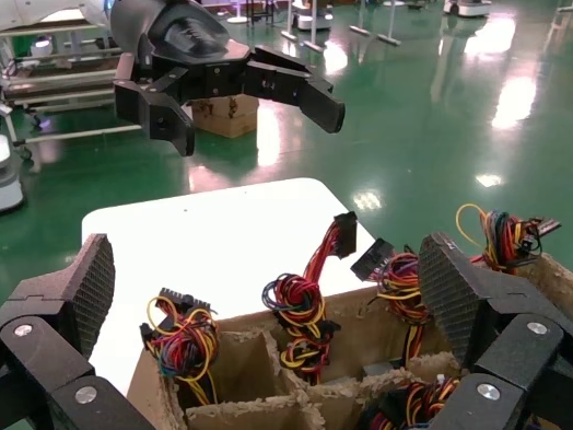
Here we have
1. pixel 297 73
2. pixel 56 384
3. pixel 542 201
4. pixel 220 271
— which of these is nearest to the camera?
pixel 56 384

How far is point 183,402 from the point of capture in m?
0.367

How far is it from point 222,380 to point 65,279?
0.315m

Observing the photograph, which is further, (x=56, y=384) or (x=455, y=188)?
(x=455, y=188)

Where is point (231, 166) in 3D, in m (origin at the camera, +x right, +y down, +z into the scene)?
(-0.284, -0.242, 2.387)

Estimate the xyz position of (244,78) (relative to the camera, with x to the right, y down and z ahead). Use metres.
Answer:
(-0.031, -0.097, 0.338)

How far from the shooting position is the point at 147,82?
339mm

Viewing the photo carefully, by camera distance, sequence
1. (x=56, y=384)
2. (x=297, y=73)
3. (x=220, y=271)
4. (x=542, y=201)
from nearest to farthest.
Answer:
(x=56, y=384) → (x=297, y=73) → (x=220, y=271) → (x=542, y=201)

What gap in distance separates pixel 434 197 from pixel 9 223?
1.817 metres

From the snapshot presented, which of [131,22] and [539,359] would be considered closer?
[539,359]

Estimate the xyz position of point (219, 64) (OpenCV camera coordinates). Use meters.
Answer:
(-0.048, -0.105, 0.330)

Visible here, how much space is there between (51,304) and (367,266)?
42.5cm

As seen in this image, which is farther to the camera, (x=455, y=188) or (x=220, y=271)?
(x=455, y=188)

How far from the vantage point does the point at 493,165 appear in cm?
246.2

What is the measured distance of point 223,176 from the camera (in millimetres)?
2296

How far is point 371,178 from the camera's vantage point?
2.328 meters

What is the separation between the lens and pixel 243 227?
3.275 ft

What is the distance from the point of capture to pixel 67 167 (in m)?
2.282

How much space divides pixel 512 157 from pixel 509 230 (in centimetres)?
230.5

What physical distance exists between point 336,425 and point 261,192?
0.790 meters

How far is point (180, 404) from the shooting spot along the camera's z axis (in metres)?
0.365

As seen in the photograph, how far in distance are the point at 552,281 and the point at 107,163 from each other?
2234 millimetres

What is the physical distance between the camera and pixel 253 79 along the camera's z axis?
33.2 centimetres
